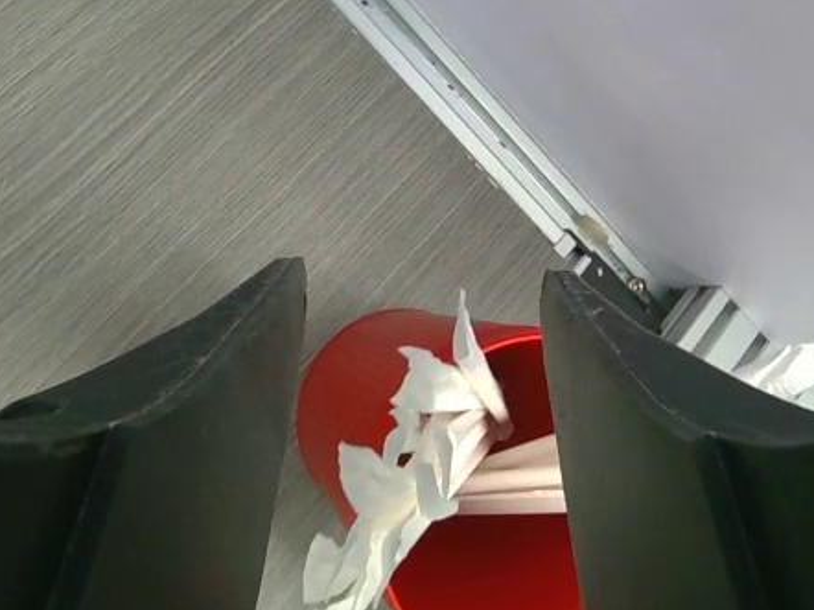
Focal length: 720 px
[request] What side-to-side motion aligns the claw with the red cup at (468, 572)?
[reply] Right: 16 millimetres
